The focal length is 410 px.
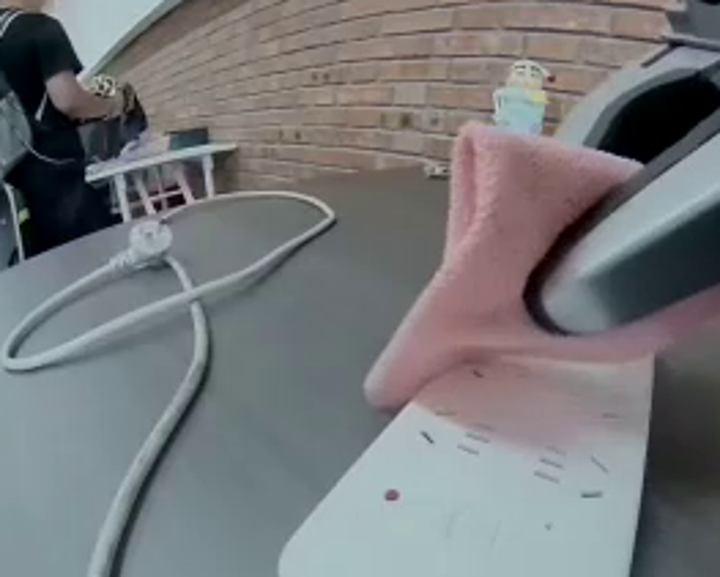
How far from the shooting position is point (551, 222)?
0.322 ft

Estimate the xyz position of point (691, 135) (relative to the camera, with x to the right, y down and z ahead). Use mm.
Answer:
(82, -48, 92)

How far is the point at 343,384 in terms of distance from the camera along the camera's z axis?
8.11 inches

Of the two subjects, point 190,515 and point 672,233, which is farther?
point 190,515

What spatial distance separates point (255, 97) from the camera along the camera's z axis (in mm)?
1705

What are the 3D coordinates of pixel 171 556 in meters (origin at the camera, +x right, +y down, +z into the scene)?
(-0.071, 0.085, 0.122)

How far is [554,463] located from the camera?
10.7 centimetres

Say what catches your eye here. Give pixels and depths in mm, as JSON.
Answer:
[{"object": "cloth", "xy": [494, 258], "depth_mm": 99}]

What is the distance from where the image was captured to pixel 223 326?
277 millimetres

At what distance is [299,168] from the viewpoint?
1.58 metres

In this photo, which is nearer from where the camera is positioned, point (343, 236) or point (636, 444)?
point (636, 444)

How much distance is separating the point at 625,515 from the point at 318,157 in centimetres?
148.9

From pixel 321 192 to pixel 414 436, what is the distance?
1.914 ft

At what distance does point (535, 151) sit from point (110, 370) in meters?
0.25

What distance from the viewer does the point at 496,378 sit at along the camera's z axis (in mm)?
150

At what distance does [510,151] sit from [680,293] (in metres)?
0.06

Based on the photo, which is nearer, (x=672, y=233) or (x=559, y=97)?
(x=672, y=233)

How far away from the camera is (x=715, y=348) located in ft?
0.73
